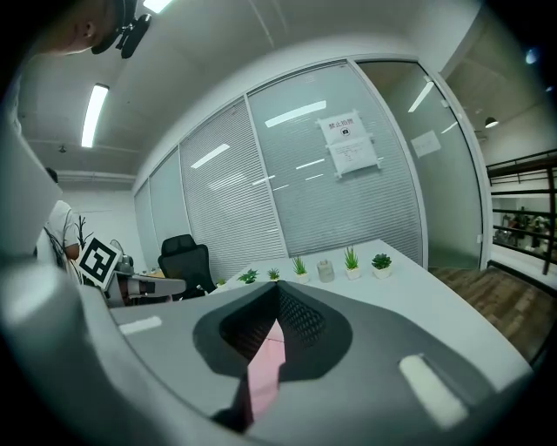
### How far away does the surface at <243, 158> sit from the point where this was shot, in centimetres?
111.1 cm.

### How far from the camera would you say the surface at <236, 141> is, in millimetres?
1124 mm.

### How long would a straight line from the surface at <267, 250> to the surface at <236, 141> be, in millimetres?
1054 mm.

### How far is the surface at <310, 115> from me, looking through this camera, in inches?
35.5 in.

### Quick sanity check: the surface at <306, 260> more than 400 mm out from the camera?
Yes.

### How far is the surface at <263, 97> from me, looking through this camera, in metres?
1.006 m.

